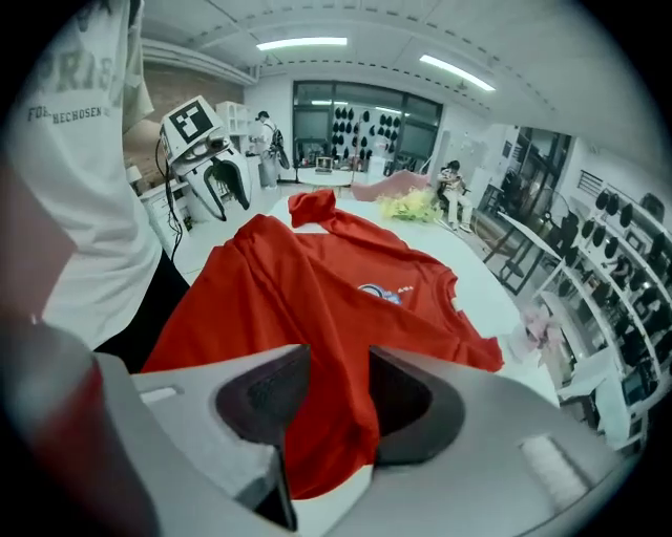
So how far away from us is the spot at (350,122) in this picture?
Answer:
3.0 m
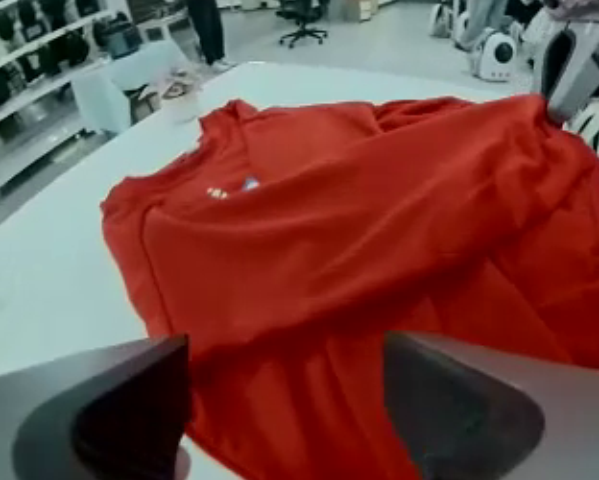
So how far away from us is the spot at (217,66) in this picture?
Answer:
2.9 m
